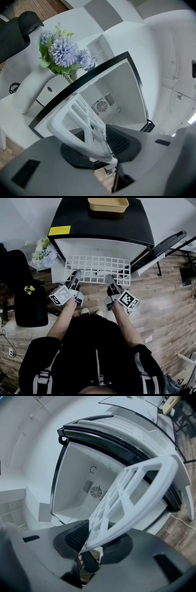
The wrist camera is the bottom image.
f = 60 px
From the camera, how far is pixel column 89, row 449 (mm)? 138
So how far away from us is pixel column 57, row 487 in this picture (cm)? 21.1
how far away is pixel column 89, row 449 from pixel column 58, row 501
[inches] 11.2
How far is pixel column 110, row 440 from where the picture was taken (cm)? 9.1
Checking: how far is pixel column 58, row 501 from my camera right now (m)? 0.269
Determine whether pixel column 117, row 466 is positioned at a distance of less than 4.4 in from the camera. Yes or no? No.
